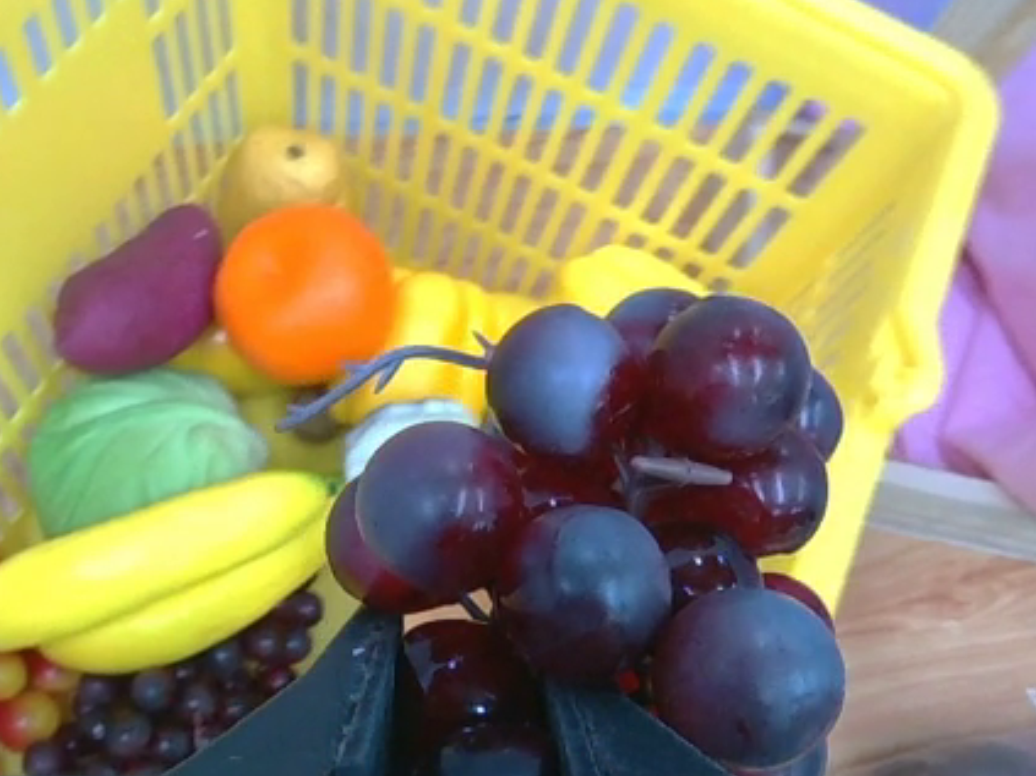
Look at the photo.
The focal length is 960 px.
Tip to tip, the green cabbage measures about 91 mm.
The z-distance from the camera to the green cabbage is 390 mm.
